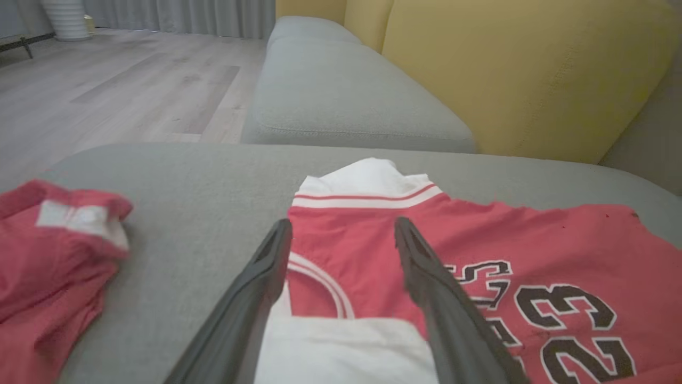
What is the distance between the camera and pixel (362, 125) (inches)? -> ~22.1 inches
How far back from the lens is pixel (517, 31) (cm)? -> ~57.2 centimeters
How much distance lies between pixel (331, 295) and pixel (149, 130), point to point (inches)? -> ~51.0 inches
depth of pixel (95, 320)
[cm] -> ~16.6 centimeters
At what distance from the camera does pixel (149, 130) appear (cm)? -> ~111.1 centimeters
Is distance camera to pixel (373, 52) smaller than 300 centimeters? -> yes
